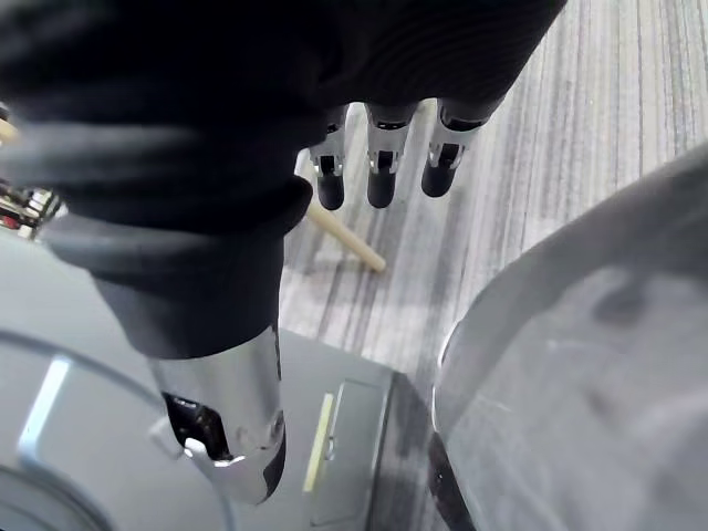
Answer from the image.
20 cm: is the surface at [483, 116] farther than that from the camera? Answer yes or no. No
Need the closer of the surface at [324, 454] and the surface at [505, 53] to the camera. surface at [505, 53]
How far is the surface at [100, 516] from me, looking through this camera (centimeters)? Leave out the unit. 21.1
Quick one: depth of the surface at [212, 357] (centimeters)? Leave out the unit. 5.7
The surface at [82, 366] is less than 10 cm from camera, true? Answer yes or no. No
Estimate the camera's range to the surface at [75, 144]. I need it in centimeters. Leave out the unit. 4.1
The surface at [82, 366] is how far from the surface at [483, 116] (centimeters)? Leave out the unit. 25.8
